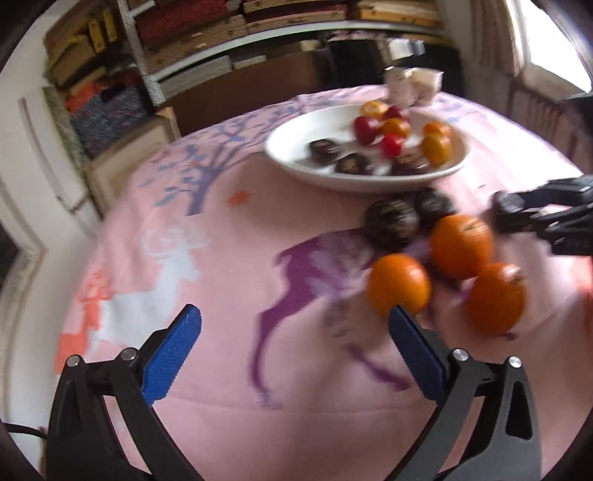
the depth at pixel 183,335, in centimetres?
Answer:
8.9 cm
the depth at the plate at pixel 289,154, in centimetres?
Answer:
27.3 cm
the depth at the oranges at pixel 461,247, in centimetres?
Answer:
11.3 cm
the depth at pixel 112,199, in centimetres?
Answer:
100.9 cm
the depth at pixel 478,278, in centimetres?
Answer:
10.0 cm
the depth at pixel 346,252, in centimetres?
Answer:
17.2 cm
